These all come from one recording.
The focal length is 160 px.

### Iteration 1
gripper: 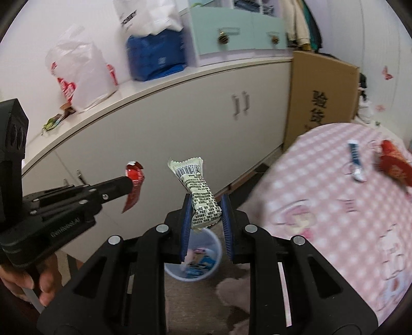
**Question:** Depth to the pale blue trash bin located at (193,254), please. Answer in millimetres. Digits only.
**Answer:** 713

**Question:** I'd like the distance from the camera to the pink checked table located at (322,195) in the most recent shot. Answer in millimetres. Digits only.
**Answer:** 163


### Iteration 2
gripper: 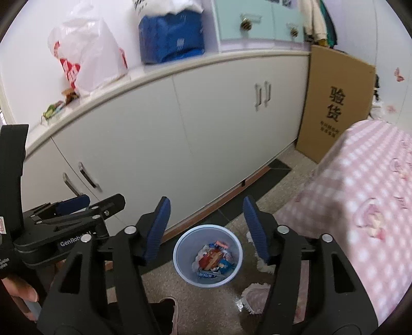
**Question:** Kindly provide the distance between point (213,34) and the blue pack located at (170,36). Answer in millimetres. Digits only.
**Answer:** 176

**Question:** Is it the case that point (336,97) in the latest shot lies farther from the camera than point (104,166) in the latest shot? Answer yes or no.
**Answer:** Yes

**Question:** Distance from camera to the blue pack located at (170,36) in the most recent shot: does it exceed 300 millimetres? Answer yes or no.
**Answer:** Yes

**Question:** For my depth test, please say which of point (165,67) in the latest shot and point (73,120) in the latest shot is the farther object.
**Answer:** point (165,67) in the latest shot

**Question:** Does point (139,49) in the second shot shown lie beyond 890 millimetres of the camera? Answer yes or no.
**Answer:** No

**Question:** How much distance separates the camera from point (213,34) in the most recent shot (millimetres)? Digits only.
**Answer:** 490

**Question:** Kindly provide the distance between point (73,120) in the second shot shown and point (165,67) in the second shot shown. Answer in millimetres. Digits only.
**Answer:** 292

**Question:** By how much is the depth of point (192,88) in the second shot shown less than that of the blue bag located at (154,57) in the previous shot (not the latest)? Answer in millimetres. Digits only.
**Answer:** 74

